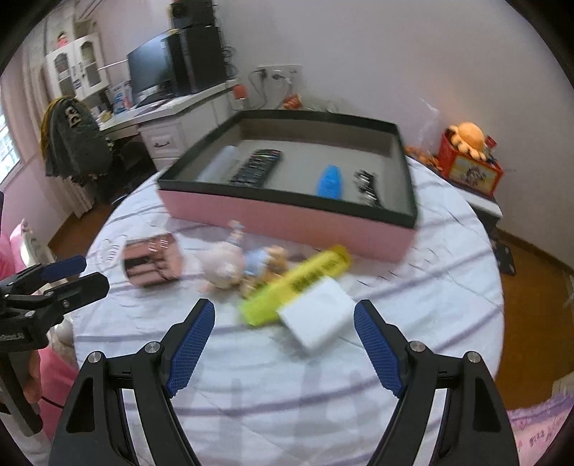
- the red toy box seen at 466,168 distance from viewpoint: 0.69 meters
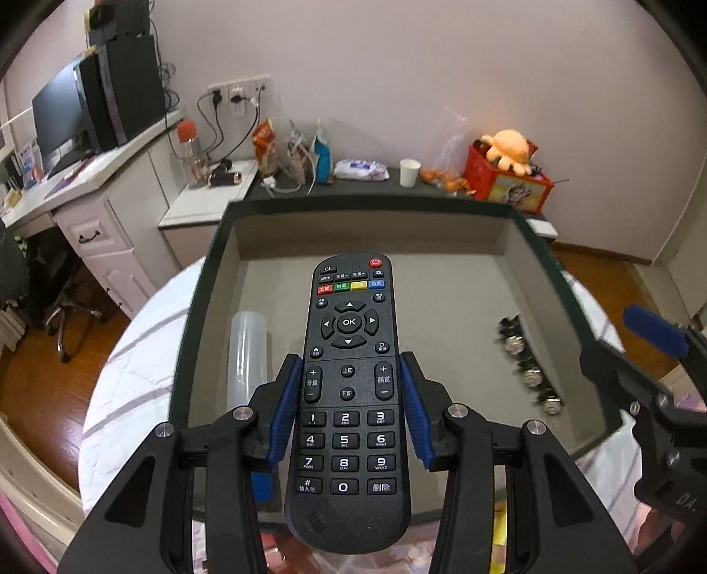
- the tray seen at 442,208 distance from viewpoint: 0.23 meters
